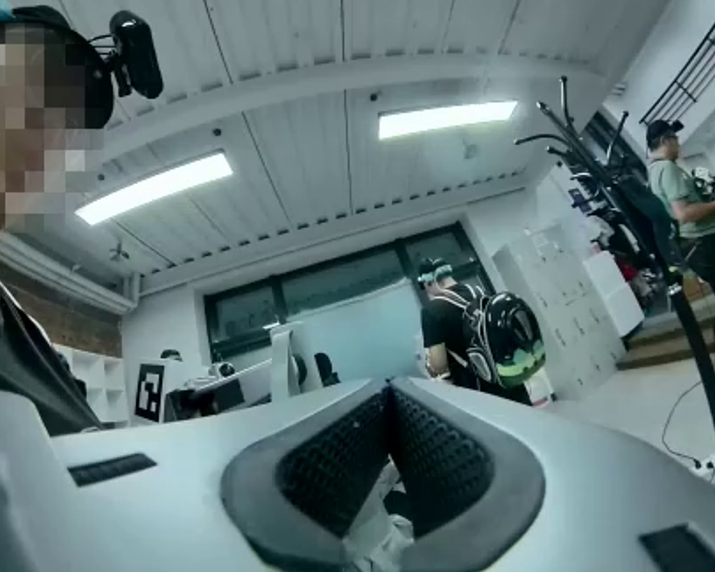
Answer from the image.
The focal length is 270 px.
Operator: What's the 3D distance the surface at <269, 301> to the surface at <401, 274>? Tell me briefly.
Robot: About 1.75 meters.
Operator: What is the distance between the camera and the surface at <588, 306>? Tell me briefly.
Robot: Around 2.32 meters.
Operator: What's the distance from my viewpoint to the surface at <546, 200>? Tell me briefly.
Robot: Its depth is about 3.27 meters.
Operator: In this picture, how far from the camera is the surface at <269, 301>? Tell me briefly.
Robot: That's 3.40 meters.
